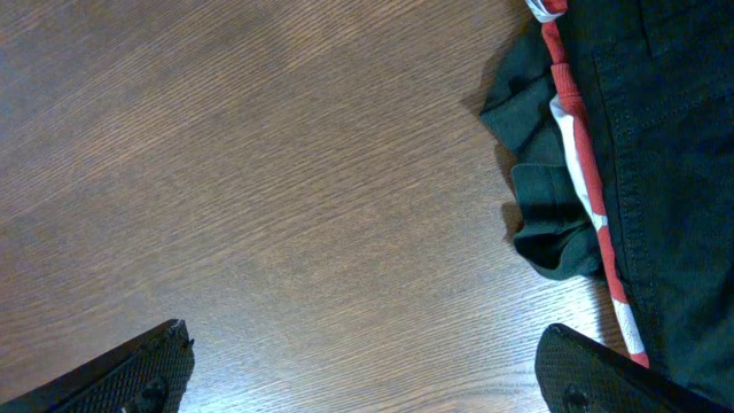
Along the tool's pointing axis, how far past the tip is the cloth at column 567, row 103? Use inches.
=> 6.0
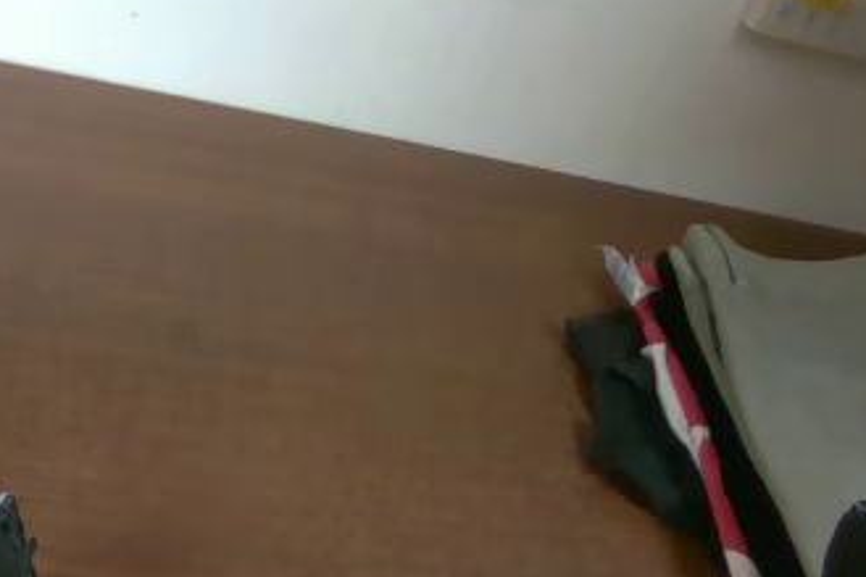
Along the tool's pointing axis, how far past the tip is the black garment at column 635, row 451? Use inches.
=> 9.1
